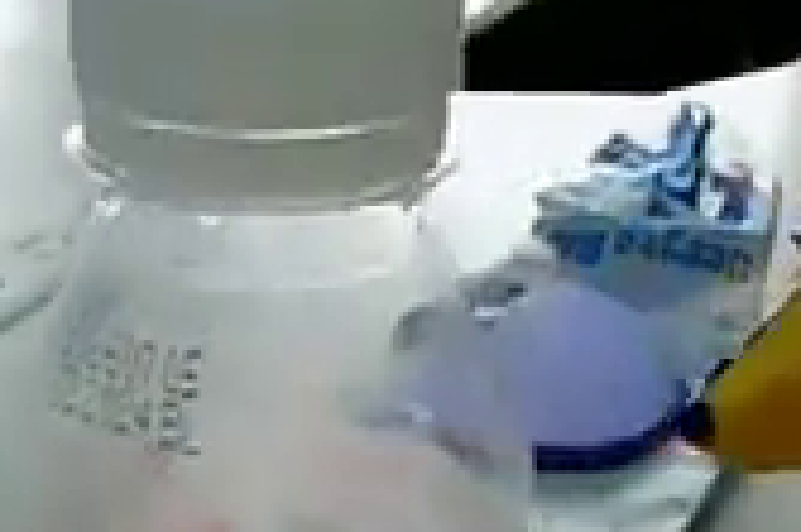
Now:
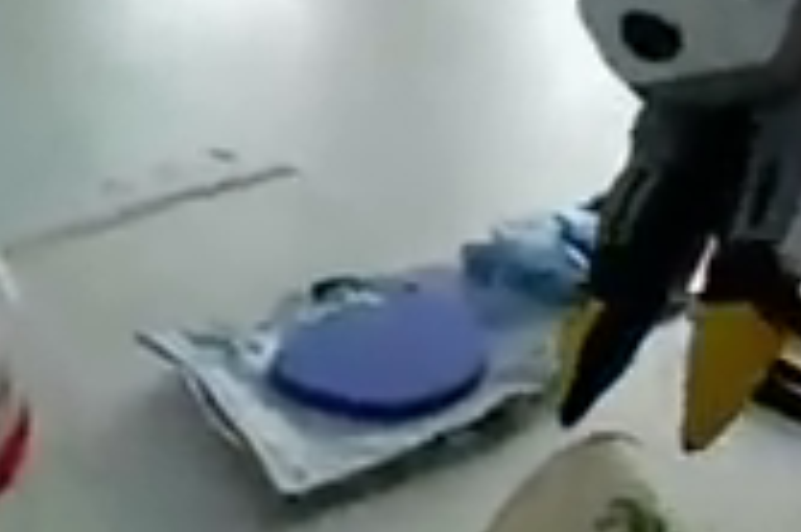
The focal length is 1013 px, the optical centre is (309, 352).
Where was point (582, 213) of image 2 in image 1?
[603, 165]
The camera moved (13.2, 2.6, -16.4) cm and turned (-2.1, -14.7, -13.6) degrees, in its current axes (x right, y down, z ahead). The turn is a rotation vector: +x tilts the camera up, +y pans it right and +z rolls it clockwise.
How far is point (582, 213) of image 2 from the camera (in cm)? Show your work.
In image 1: (603, 165)
Lens distortion: too large to triangulate
Depth ≈ 62.5 cm
